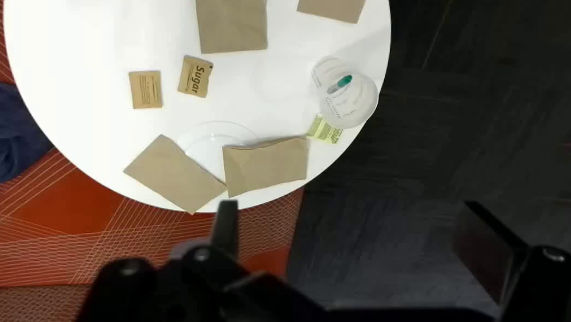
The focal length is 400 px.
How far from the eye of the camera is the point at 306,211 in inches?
74.04

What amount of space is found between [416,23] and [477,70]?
1.166ft

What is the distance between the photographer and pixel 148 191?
757 mm

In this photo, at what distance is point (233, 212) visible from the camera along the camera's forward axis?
0.468 feet

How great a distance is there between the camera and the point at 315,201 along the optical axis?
1.855 m

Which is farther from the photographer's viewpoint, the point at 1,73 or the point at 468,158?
the point at 468,158

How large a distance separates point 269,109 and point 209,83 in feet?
0.379

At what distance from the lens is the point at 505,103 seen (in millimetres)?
1749

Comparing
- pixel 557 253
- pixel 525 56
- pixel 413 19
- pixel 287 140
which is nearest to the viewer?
pixel 557 253

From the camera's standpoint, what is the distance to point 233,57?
65.1cm

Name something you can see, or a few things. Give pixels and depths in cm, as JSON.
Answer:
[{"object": "round white table", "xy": [91, 53], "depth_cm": 60.3}]

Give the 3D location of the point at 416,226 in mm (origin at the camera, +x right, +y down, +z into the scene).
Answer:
(664, 332, 2063)

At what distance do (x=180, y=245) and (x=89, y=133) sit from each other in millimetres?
602

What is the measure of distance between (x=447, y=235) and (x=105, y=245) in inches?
67.51

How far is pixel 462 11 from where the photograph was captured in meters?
1.488

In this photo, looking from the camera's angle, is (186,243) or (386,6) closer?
(386,6)

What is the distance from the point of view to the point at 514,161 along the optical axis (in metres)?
1.935

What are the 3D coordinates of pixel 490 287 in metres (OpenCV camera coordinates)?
(0.068, 0.042, 0.135)
